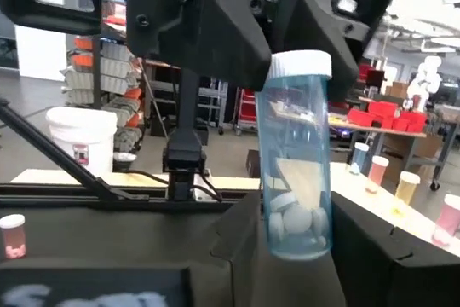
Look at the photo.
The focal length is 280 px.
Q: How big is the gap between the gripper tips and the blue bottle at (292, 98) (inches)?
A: About 1.8 in straight-line.
